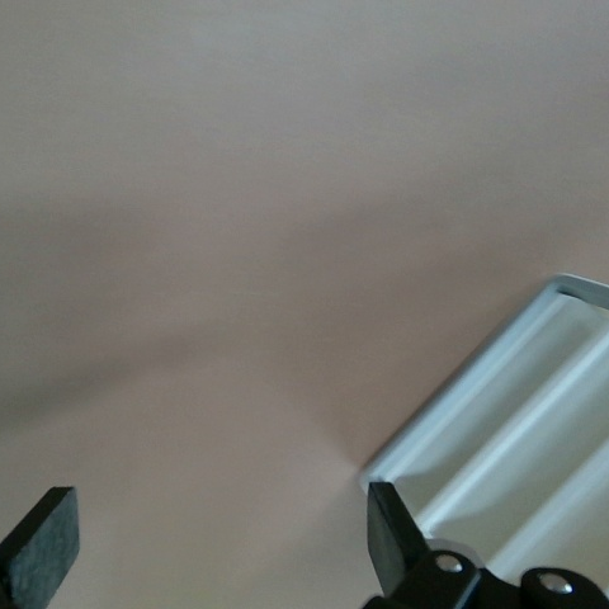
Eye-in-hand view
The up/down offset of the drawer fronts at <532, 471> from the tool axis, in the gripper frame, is 9 cm down.
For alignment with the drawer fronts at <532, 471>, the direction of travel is right.
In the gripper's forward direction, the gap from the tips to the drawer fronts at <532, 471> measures 22 cm.
